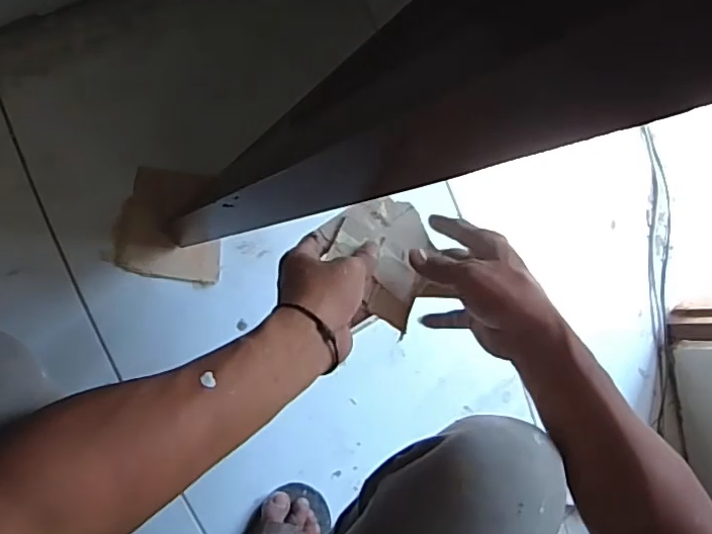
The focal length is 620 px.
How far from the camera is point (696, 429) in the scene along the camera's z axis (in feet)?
3.588

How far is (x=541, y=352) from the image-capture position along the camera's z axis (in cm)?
45.9

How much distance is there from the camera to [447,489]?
1.297 ft

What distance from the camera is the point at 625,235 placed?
1.082m

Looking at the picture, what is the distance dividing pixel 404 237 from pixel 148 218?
0.290m

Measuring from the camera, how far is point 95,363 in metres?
0.637

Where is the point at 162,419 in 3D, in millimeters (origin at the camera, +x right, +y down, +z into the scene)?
(-100, 83, 314)

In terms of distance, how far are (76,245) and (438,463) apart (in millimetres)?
446

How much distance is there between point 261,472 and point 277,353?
37.6 cm

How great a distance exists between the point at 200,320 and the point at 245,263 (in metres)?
0.084

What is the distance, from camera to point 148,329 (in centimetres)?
66.2

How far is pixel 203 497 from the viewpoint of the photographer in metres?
0.691

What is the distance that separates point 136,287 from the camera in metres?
0.655

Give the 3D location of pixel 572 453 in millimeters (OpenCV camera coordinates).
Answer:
(170, 147, 449)

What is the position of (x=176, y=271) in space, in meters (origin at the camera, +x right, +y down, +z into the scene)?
(-0.197, 0.007, 0.671)

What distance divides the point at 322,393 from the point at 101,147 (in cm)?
39.8

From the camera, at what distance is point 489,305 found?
0.480 m
